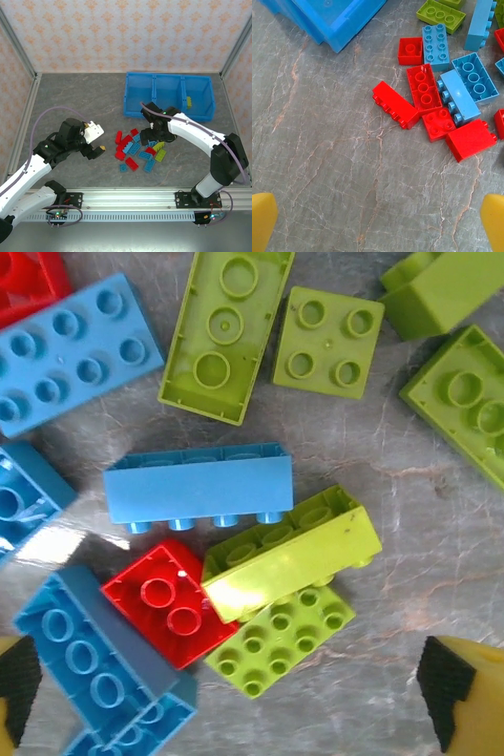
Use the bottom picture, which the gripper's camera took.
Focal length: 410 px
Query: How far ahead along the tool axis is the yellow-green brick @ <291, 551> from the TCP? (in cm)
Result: About 5.4 cm.
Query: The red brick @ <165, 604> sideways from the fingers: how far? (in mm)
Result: About 25 mm left, I think.
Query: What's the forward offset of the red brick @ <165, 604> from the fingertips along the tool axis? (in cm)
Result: I'd say 5.9 cm.
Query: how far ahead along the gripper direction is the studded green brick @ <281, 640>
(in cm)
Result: About 6.7 cm, forward only.
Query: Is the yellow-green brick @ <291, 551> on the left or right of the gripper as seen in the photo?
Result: Right!
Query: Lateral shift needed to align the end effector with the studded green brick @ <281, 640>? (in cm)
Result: Roughly 2.3 cm right.
